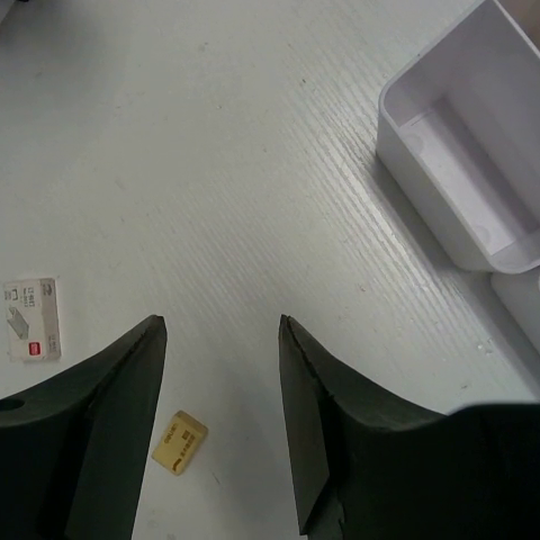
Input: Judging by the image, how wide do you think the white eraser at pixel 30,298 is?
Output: 34 mm
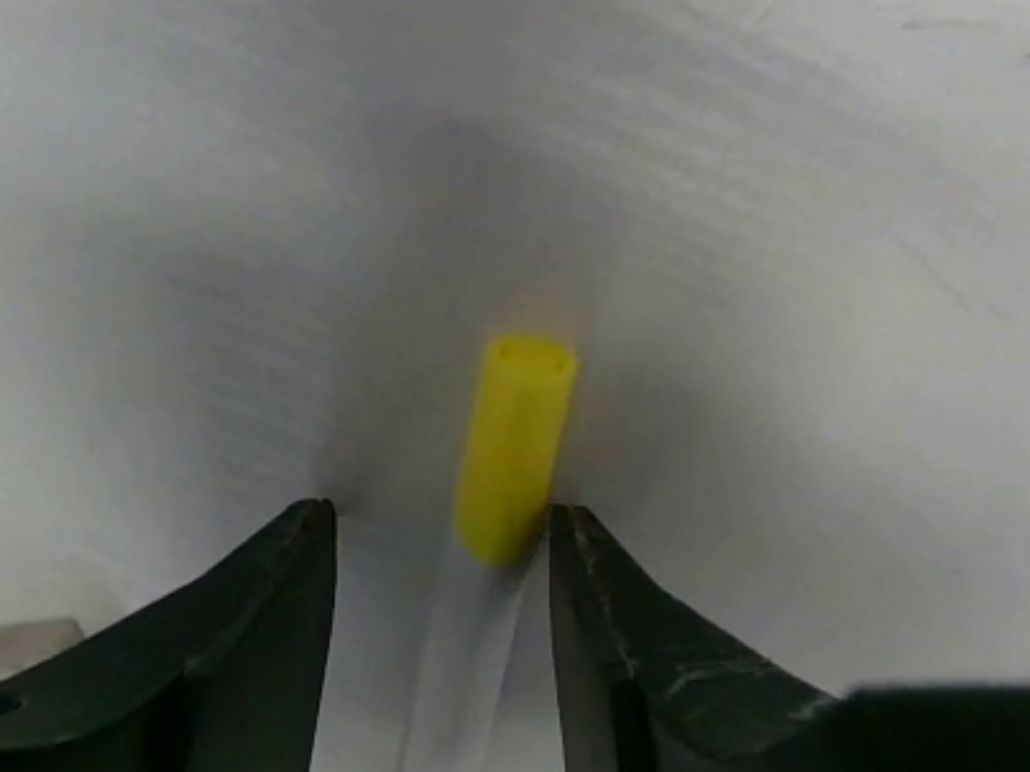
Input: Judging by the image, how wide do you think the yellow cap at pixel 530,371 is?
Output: 13 mm
